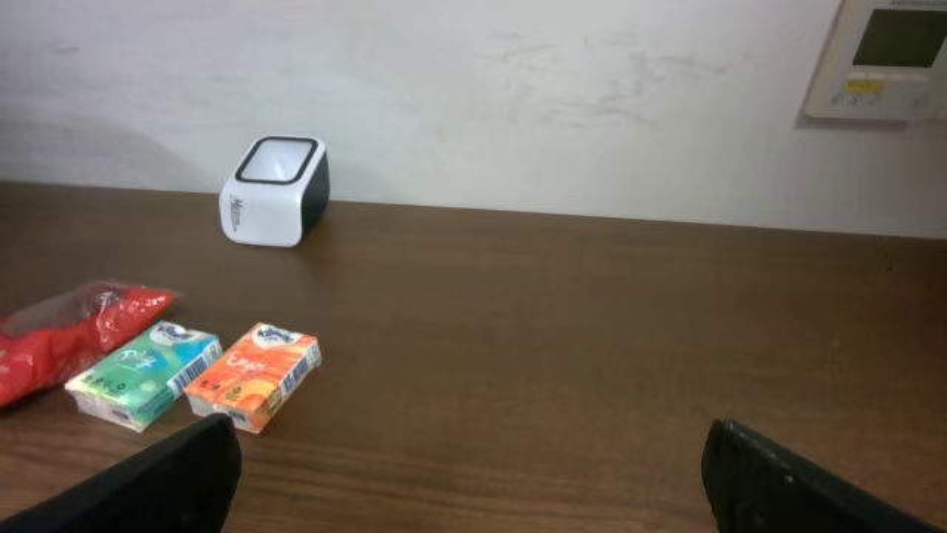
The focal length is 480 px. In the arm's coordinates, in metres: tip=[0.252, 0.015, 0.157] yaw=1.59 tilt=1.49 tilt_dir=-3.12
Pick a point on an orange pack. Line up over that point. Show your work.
Orange pack: at (252, 379)
Spot straight below the gripper: below the image
Gap right in the image ≈ -0.136 m
Gap up in the image ≈ 0.161 m
Image right, in the arm's axes = (cos(yaw), sin(yaw)) = (cos(1.59), sin(1.59)) = (-0.019, 1.000)
Image up, in the arm's axes = (-sin(yaw), cos(yaw)) = (-1.000, -0.019)
Move = gap right · image right + gap up · image up = -0.136 · (-0.019, 1.000) + 0.161 · (-1.000, -0.019) = (-0.158, -0.139) m
Target = tip + move = (0.252, 0.015) + (-0.158, -0.139) = (0.094, -0.124) m
Distance to move = √((-0.158)² + (-0.139)²) = 0.210 m
Lined up before moving (within 0.02 m)? 0.210 ≥ 0.02, so no
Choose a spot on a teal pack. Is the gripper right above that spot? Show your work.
Teal pack: at (129, 387)
Spot straight below the gripper: below the image
Gap right in the image ≈ -0.212 m
Gap up in the image ≈ 0.155 m
Image right, in the arm's axes = (cos(yaw), sin(yaw)) = (cos(1.59), sin(1.59)) = (-0.019, 1.000)
Image up, in the arm's axes = (-sin(yaw), cos(yaw)) = (-1.000, -0.019)
Move = gap right · image right + gap up · image up = -0.212 · (-0.019, 1.000) + 0.155 · (-1.000, -0.019) = (-0.151, -0.215) m
Target = tip + move = (0.252, 0.015) + (-0.151, -0.215) = (0.101, -0.200) m
Distance to move = √((-0.151)² + (-0.215)²) = 0.263 m
Lined up (within 0.02 m)? 0.263 ≥ 0.02, so no
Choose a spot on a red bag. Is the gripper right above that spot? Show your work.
Red bag: at (61, 333)
Spot straight below the gripper: below the image
Gap right in the image ≈ -0.290 m
Gap up in the image ≈ 0.203 m
Image right, in the arm's axes = (cos(yaw), sin(yaw)) = (cos(1.59), sin(1.59)) = (-0.019, 1.000)
Image up, in the arm's axes = (-sin(yaw), cos(yaw)) = (-1.000, -0.019)
Move = gap right · image right + gap up · image up = -0.290 · (-0.019, 1.000) + 0.203 · (-1.000, -0.019) = (-0.197, -0.294) m
Target = tip + move = (0.252, 0.015) + (-0.197, -0.294) = (0.055, -0.279) m
Distance to move = √((-0.197)² + (-0.294)²) = 0.354 m
Lined up (within 0.02 m)? 0.354 ≥ 0.02, so no
